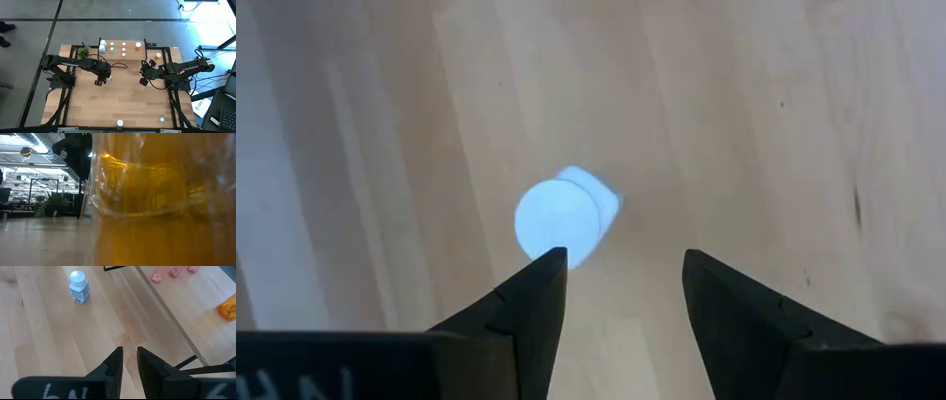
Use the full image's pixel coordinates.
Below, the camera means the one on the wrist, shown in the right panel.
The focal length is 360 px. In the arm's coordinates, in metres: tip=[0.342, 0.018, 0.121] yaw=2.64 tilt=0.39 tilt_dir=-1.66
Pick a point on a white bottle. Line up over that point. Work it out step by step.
White bottle: pixel (564, 217)
Going straight down, the gripper lands at: (642, 233)
Offset right in the picture ≈ -0.031 m
Offset up in the picture ≈ 0.014 m
Picture right, in the arm's axes = (cos(yaw), sin(yaw)) = (cos(2.64), sin(2.64)) = (-0.877, 0.481)
Picture up, in the arm's axes = (-sin(yaw), cos(yaw)) = (-0.481, -0.877)
Move = offset right × picture right + offset up × picture up = -0.031 × (-0.877, 0.481) + 0.014 × (-0.481, -0.877) = (0.020, -0.027) m
Goal = tip + move = (0.342, 0.018) + (0.020, -0.027) = (0.362, -0.009) m
Distance to move = √(0.020² + (-0.027)²) = 0.034 m
Lined up to begin with (within 0.02 m)? 0.034 ≥ 0.02, so no
